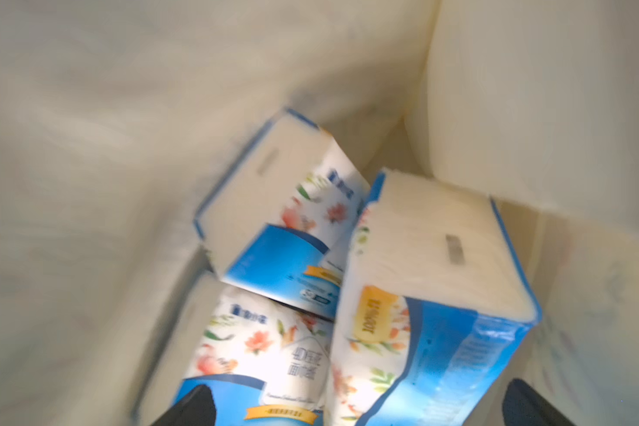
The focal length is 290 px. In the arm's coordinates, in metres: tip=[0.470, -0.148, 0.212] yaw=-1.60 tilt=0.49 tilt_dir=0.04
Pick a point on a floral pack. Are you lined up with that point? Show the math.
Floral pack: at (262, 363)
Where the gripper would land: (360, 354)
Offset right in the picture ≈ -0.057 m
Offset up in the picture ≈ -0.026 m
Picture right, in the arm's axes = (cos(yaw), sin(yaw)) = (cos(-1.60), sin(-1.60)) = (-0.029, -1.000)
Picture up, in the arm's axes = (-sin(yaw), cos(yaw)) = (1.000, -0.029)
Move = offset right × picture right + offset up × picture up = -0.057 × (-0.029, -1.000) + (-0.026) × (1.000, -0.029) = (-0.024, 0.058) m
Goal = tip + move = (0.470, -0.148) + (-0.024, 0.058) = (0.446, -0.090) m
Distance to move = √((-0.024)² + 0.058²) = 0.063 m
Lined up (within 0.02 m)? 0.063 ≥ 0.02, so no
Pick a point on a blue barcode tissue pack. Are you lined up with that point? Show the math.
Blue barcode tissue pack: at (438, 313)
Where the gripper would land: (360, 354)
Offset right in the picture ≈ 0.028 m
Offset up in the picture ≈ 0.018 m
Picture right, in the arm's axes = (cos(yaw), sin(yaw)) = (cos(-1.60), sin(-1.60)) = (-0.029, -1.000)
Picture up, in the arm's axes = (-sin(yaw), cos(yaw)) = (1.000, -0.029)
Move = offset right × picture right + offset up × picture up = 0.028 × (-0.029, -1.000) + 0.018 × (1.000, -0.029) = (0.017, -0.029) m
Goal = tip + move = (0.470, -0.148) + (0.017, -0.029) = (0.487, -0.177) m
Distance to move = √(0.017² + (-0.029)²) = 0.034 m
Lined up (within 0.02 m)? 0.034 ≥ 0.02, so no
